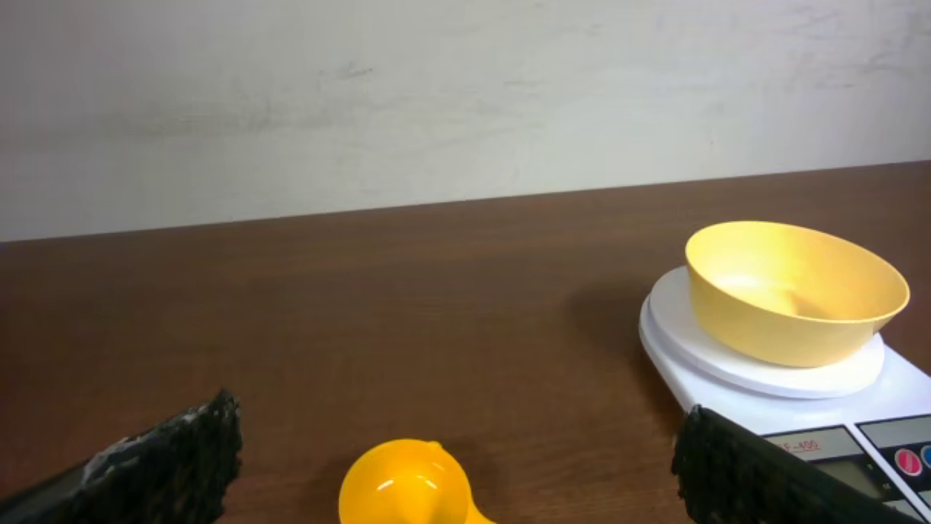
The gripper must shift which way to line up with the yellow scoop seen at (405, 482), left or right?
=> left
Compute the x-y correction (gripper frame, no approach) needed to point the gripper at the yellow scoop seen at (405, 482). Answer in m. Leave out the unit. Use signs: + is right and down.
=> (-0.032, 0.144)
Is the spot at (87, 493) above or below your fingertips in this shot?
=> below
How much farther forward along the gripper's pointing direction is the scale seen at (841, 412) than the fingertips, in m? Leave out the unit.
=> 0.135
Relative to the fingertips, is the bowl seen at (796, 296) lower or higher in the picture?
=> higher
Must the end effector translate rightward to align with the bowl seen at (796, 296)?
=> yes
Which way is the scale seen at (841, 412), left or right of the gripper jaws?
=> right
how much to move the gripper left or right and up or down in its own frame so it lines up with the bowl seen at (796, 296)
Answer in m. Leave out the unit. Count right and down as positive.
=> (0.238, 0.098)
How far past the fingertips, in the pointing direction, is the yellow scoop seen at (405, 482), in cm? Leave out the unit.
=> 10.3
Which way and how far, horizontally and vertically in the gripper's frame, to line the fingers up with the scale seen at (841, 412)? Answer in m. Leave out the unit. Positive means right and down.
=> (0.218, 0.125)
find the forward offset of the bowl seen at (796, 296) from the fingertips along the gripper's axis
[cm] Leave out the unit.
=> 22.2
